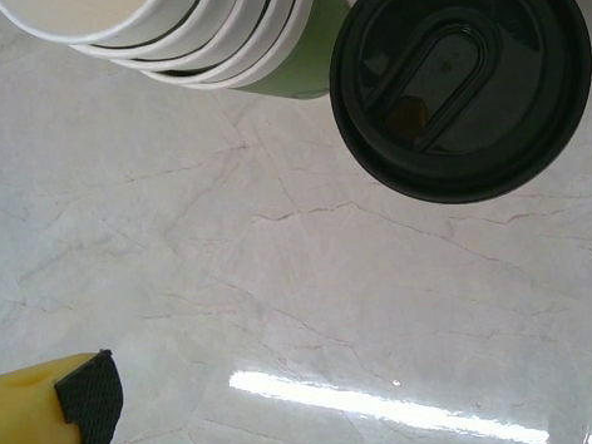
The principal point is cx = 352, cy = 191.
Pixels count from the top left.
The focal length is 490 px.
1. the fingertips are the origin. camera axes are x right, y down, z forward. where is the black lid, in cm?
(3.3, -7.3, 6.4)
